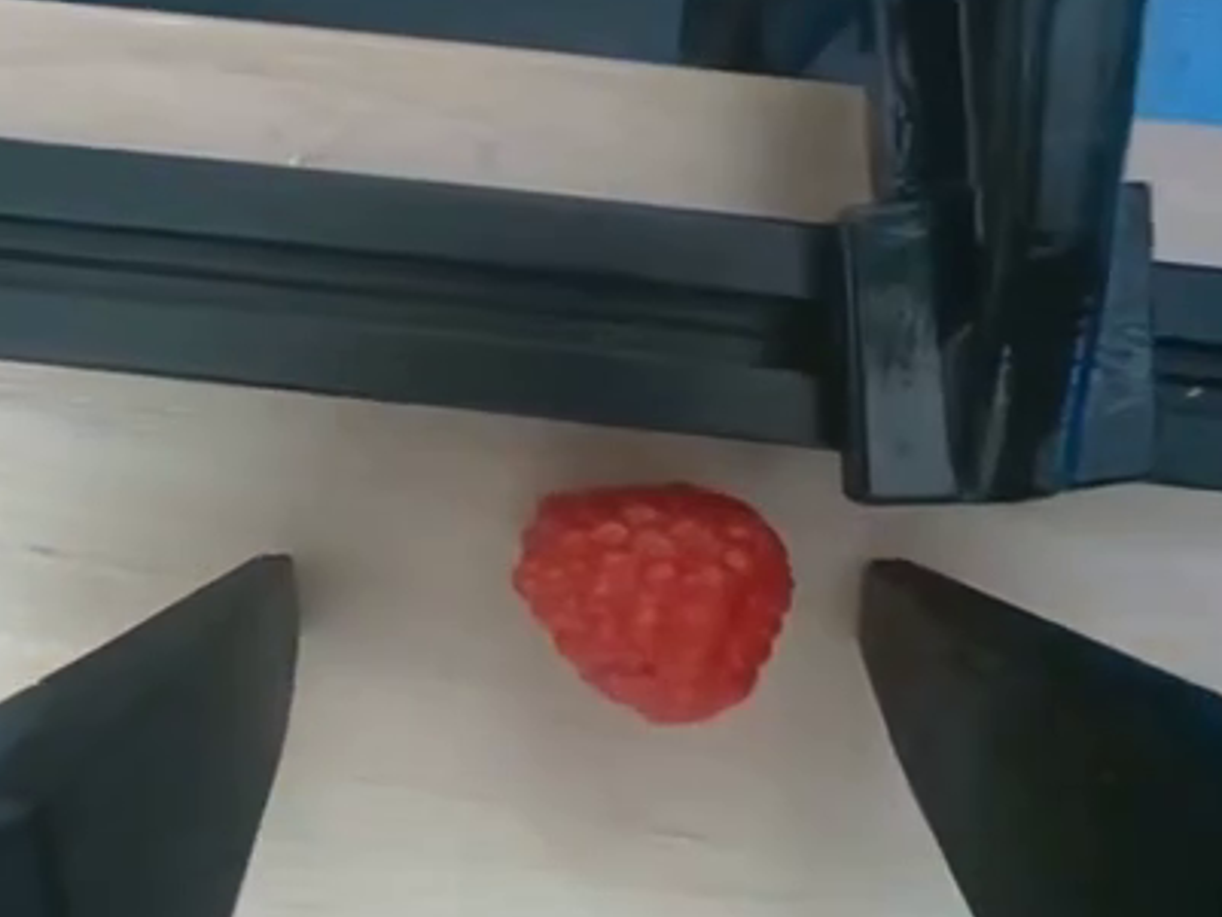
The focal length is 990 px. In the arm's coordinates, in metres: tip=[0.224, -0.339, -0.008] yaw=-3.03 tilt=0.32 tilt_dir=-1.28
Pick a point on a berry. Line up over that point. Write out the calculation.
Berry: at (656, 598)
Going straight down, the gripper lands at: (597, 624)
Offset right in the picture ≈ 0.006 m
Offset up in the picture ≈ 0.004 m
Picture right, in the arm's axes = (cos(yaw), sin(yaw)) = (cos(-3.03), sin(-3.03)) = (-0.994, -0.111)
Picture up, in the arm's axes = (-sin(yaw), cos(yaw)) = (0.111, -0.994)
Move = offset right × picture right + offset up × picture up = 0.006 × (-0.994, -0.111) + 0.004 × (0.111, -0.994) = (-0.006, -0.005) m
Goal = tip + move = (0.224, -0.339) + (-0.006, -0.005) = (0.218, -0.344) m
Distance to move = √((-0.006)² + (-0.005)²) = 0.008 m
Already lined up (within 0.02 m)? 0.008 < 0.02, so yes
